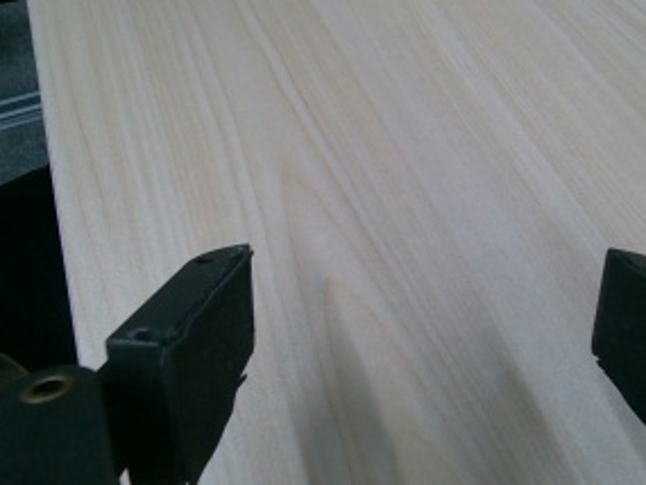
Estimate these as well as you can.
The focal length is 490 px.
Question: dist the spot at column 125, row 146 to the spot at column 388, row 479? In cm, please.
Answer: Approximately 13.3 cm

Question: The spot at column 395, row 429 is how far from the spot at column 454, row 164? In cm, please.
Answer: Approximately 8.3 cm

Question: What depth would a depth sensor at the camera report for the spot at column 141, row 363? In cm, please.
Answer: Approximately 6.5 cm

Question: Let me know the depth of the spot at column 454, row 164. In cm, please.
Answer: Approximately 15.5 cm

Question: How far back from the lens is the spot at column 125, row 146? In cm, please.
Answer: Approximately 17.3 cm

